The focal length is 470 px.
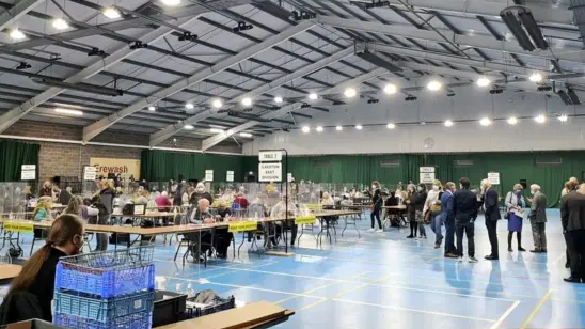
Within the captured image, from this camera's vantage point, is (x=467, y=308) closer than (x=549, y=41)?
Yes

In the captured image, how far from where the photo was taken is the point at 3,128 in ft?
60.8

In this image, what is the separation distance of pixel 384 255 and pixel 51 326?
824 centimetres

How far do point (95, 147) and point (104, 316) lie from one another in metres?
22.3

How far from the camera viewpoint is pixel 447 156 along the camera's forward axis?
25270 millimetres

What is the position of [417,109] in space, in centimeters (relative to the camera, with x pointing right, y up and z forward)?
(676, 296, 2520)

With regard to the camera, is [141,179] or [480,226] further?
[141,179]

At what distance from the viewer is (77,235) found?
2458 millimetres

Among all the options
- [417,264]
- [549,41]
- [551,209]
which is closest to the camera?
[417,264]

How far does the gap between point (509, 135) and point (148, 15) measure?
18935 millimetres

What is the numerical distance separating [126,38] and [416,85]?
15.4m

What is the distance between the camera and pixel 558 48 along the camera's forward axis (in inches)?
435

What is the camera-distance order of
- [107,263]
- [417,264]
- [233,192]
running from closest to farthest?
1. [107,263]
2. [417,264]
3. [233,192]

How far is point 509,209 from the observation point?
31.4 feet

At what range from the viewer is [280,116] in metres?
27.1

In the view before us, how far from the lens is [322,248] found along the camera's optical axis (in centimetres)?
1051

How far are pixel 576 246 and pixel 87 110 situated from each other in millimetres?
18781

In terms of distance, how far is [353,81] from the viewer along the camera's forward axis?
2163 centimetres

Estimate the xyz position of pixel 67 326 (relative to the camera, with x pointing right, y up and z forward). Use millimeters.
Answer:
(-893, -642, 1842)

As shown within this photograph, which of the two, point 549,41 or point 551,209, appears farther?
point 551,209

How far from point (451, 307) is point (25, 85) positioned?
1622 cm

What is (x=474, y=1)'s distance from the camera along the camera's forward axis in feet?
29.1

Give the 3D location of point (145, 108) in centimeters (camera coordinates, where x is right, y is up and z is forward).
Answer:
(-652, 249, 2065)
